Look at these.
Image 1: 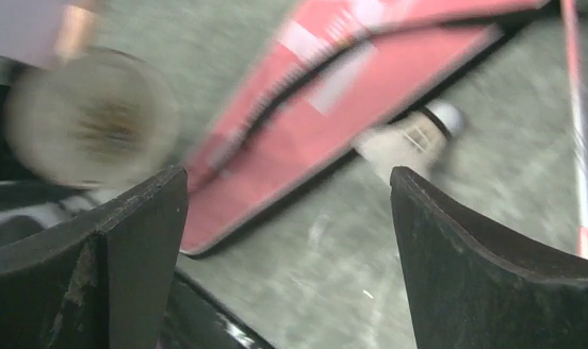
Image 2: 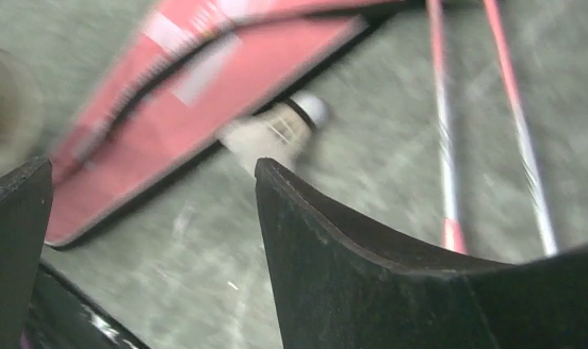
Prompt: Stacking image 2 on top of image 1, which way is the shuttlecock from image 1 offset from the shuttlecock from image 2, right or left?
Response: Right

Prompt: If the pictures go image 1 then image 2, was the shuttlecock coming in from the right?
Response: Yes

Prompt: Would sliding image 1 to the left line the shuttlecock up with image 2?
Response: Yes

